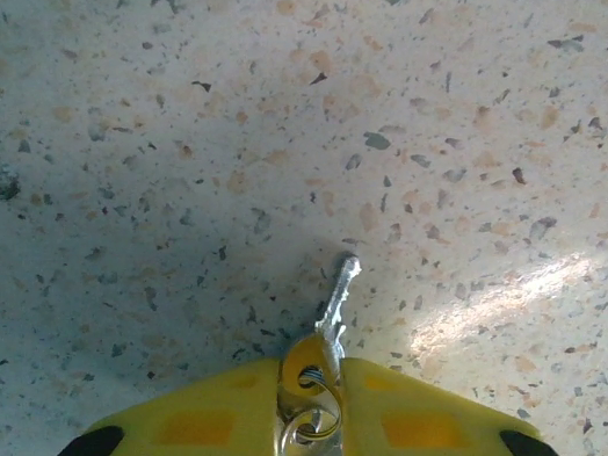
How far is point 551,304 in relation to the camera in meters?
0.095

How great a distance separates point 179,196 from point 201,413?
39 millimetres

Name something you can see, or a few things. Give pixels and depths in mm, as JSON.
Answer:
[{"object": "key", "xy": [337, 297], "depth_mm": 93}]

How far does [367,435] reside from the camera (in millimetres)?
63

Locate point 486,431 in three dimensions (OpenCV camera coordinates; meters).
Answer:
(0.026, 0.029, 0.064)

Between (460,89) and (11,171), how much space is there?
0.087 meters

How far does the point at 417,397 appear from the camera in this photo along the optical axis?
0.073 meters

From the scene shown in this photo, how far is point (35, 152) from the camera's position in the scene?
85 millimetres

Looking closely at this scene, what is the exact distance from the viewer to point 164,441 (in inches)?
2.53

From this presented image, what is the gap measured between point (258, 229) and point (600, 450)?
0.093 meters

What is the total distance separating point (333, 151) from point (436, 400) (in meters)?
0.047

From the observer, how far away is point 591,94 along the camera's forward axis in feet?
0.283

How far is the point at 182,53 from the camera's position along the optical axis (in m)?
0.082

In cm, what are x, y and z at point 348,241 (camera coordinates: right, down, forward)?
(0.9, 0.3, 9.1)

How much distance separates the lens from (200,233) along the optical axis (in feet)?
0.292
